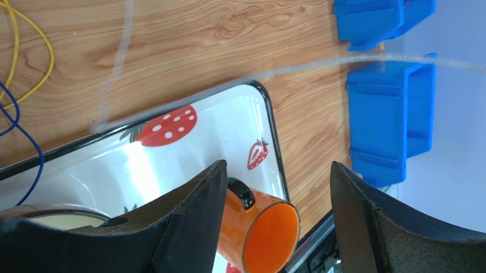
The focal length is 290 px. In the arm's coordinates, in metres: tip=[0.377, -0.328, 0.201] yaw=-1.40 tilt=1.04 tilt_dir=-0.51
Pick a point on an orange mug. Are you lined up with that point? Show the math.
Orange mug: pixel (259, 237)
Spot straight below the gripper: (141, 132)
Error right in the picture ≈ 0.124 m
Error up in the picture ≈ -0.141 m
Picture right, in the arm's axes = (cos(yaw), sin(yaw)) = (cos(-1.40), sin(-1.40)) = (0.170, -0.985)
Picture up, in the arm's axes = (-sin(yaw), cos(yaw)) = (0.985, 0.170)
Move = error right · picture right + error up · picture up = 0.124 · (0.170, -0.985) + (-0.141) · (0.985, 0.170) = (-0.118, -0.146) m
Target = tip + move = (0.377, -0.328) + (-0.118, -0.146) = (0.259, -0.474) m
Distance to move = √((-0.118)² + (-0.146)²) = 0.188 m
Lined up (within 0.02 m)? 0.188 ≥ 0.02, so no
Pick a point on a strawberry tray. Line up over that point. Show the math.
Strawberry tray: pixel (114, 170)
Spot straight below the gripper: (141, 132)
Error right in the picture ≈ -0.023 m
Error up in the picture ≈ -0.034 m
Picture right, in the arm's axes = (cos(yaw), sin(yaw)) = (cos(-1.40), sin(-1.40)) = (0.170, -0.985)
Picture up, in the arm's axes = (-sin(yaw), cos(yaw)) = (0.985, 0.170)
Move = error right · picture right + error up · picture up = -0.023 · (0.170, -0.985) + (-0.034) · (0.985, 0.170) = (-0.037, 0.017) m
Target = tip + move = (0.377, -0.328) + (-0.037, 0.017) = (0.340, -0.311) m
Distance to move = √((-0.037)² + 0.017²) = 0.041 m
Lined up already (within 0.02 m)? 0.041 ≥ 0.02, so no
